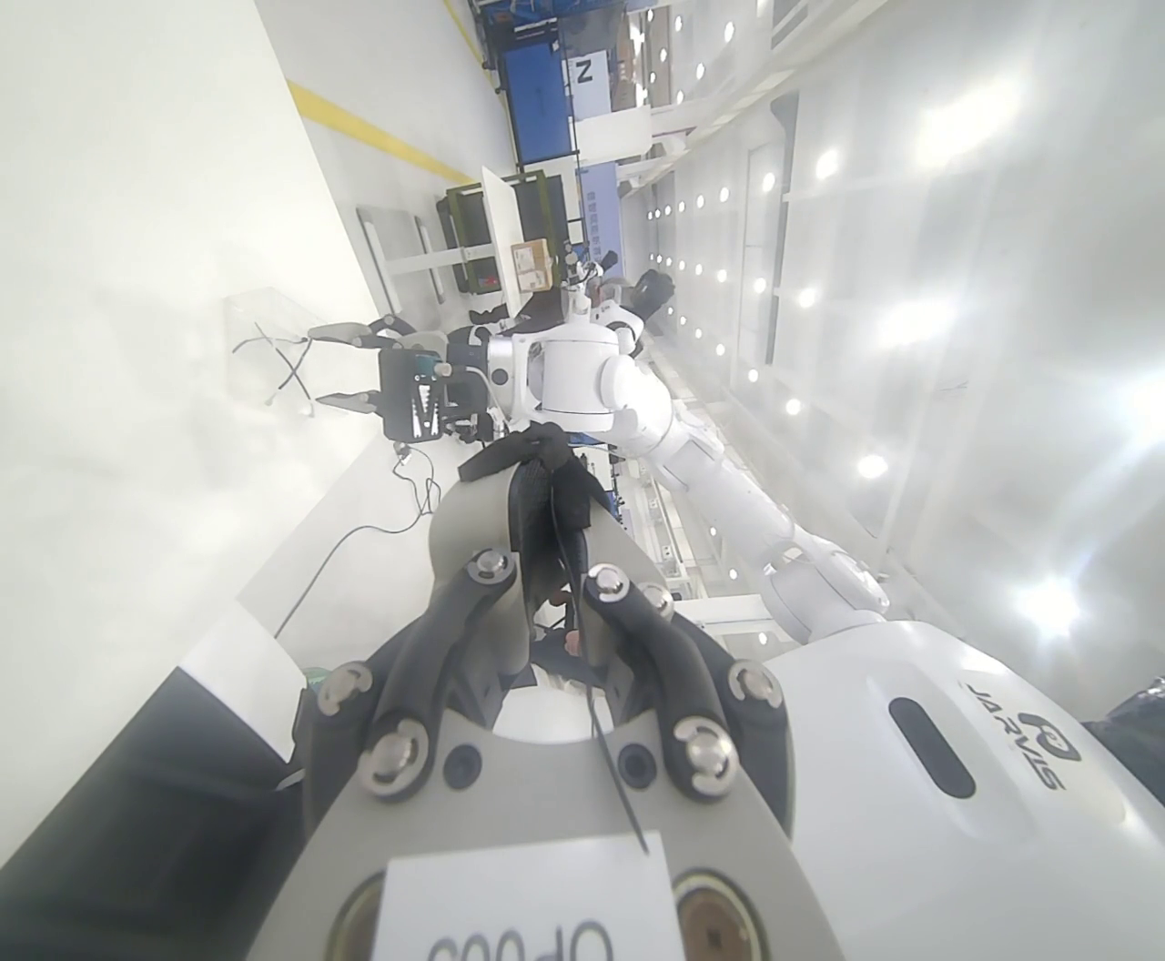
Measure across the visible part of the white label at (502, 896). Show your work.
True span ≈ 3.5 cm
Endpoints: (383, 896), (672, 896)
Apparent span = 672 - 383 = 289 px
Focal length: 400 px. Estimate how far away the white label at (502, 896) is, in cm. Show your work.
Distance = focal length × true span / apparent span = 400 × 3.5 / 289 = 4.8 cm
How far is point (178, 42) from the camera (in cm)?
33.2
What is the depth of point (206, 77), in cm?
35.4
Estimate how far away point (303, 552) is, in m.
1.293
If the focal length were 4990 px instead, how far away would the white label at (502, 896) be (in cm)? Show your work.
Distance = focal length × true span / apparent span = 4990 × 3.5 / 289 = 60.4 cm
